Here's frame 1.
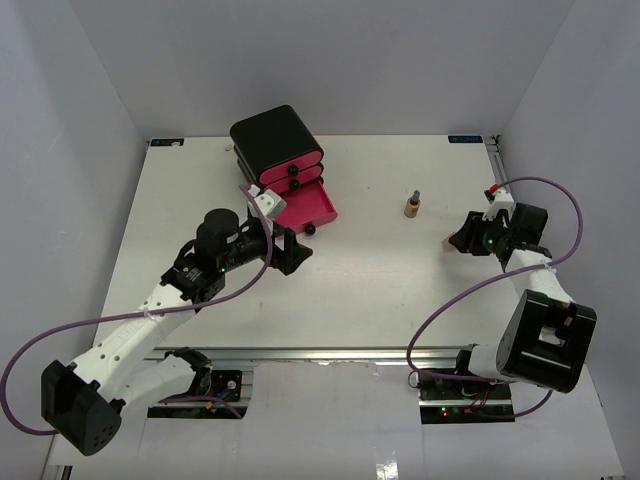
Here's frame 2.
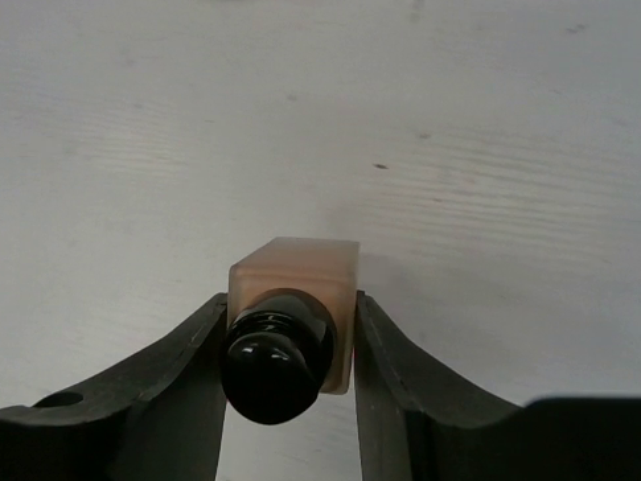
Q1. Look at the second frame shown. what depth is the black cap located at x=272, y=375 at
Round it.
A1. About 0.10 metres.

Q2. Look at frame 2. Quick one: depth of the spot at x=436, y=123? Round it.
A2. About 0.21 metres.

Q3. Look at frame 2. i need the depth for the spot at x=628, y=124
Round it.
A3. About 0.19 metres.

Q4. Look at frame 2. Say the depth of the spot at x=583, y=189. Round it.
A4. About 0.20 metres.

